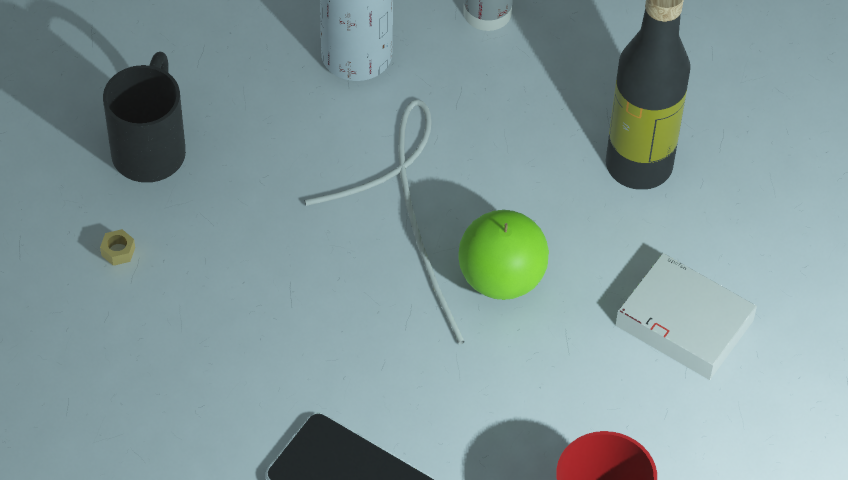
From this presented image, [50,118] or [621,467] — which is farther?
[50,118]

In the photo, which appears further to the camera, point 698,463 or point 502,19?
point 502,19

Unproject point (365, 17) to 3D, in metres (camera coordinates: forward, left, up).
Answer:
(2.154, 0.051, 0.193)

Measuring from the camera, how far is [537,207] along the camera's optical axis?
2.160 meters

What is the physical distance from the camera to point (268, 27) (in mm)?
2267

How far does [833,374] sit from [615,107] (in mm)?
290

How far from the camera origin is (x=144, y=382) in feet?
6.738

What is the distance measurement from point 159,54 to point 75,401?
1.051 feet

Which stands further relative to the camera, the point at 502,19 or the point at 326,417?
the point at 502,19

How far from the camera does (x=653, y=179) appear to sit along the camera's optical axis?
216.3 centimetres

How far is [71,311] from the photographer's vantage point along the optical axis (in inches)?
82.33

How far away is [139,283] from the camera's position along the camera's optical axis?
210.8cm

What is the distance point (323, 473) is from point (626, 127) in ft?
1.296

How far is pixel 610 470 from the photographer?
197.6 cm

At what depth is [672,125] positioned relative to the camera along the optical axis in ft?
6.910

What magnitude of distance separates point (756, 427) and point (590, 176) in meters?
0.282

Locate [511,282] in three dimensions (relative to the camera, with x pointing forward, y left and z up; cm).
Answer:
(206.0, -7.2, -3.5)

